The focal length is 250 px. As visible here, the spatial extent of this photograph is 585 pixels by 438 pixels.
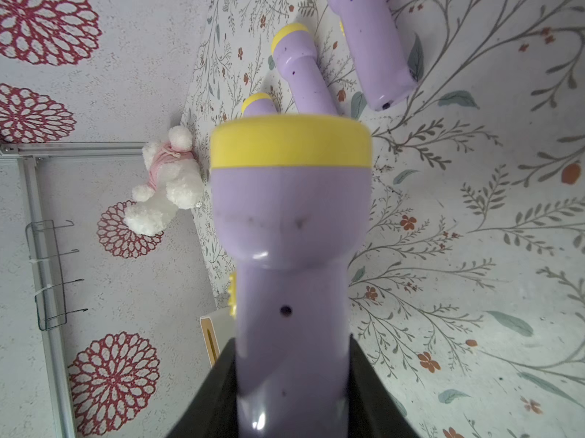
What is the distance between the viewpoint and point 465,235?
18.8 cm

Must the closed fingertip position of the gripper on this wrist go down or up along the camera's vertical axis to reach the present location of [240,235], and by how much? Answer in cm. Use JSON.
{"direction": "up", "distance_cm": 4.5}

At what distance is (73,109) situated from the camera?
0.593 m

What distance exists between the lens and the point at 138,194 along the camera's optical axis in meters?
0.621

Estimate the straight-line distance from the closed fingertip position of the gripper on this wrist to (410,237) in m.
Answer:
0.169

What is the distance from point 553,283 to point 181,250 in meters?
0.832

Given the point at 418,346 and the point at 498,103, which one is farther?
the point at 418,346

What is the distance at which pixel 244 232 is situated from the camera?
0.211 feet

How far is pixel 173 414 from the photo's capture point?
675mm

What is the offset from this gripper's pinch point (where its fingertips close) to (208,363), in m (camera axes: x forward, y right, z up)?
(0.655, -0.256, -0.359)

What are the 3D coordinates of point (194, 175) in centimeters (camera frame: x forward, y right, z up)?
(55.4, -22.2, 9.3)

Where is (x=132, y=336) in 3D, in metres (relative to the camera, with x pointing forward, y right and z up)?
(0.673, -0.436, -0.299)

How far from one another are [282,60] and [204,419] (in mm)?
280

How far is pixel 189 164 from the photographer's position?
0.596 m

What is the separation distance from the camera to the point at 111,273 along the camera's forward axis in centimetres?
68.6

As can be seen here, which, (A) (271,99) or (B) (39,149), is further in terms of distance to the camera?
(B) (39,149)

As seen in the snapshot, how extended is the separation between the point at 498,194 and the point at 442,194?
0.114 feet

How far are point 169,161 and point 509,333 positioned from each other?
2.164 feet

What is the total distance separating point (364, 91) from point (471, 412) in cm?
26.6

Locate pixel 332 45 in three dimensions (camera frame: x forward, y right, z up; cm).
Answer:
(25.3, 4.1, 16.9)

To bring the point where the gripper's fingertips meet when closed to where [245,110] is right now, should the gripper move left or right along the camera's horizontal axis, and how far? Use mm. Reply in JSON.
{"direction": "left", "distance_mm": 63}

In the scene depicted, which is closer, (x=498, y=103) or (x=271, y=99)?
(x=498, y=103)

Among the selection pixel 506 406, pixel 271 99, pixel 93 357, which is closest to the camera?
pixel 506 406

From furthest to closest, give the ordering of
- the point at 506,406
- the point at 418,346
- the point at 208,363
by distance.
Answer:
the point at 208,363, the point at 418,346, the point at 506,406

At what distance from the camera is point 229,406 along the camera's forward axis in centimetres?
7.5

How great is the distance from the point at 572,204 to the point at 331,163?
0.565 ft

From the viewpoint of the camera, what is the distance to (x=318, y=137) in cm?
6.0
